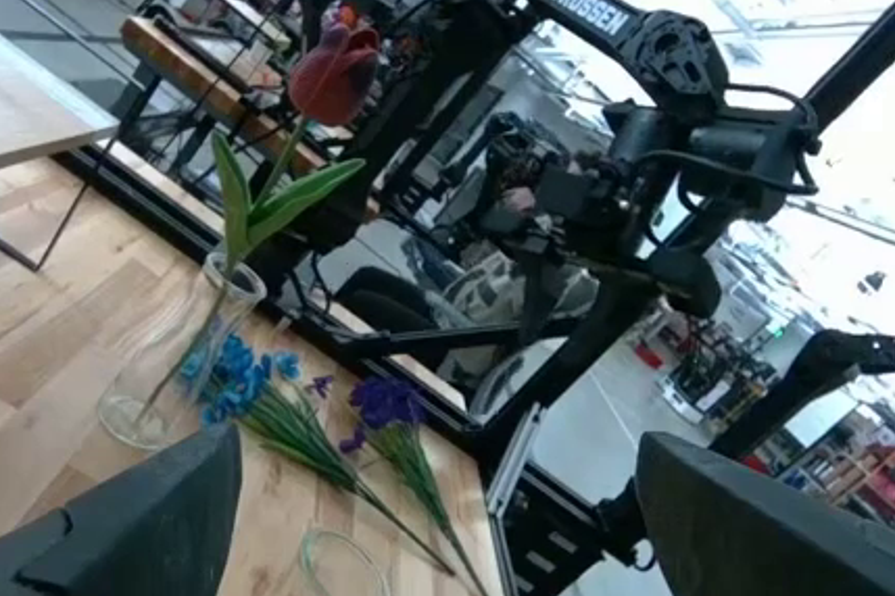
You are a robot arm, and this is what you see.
Which way must you shift to be aligned with the dark red tulip: left or right?
left
vertical gripper-frame offset to the dark red tulip? No need to be exact.
up 7 centimeters
What is the remaining forward travel for the fingers to reach the dark red tulip? No need to be exact.
around 24 centimeters
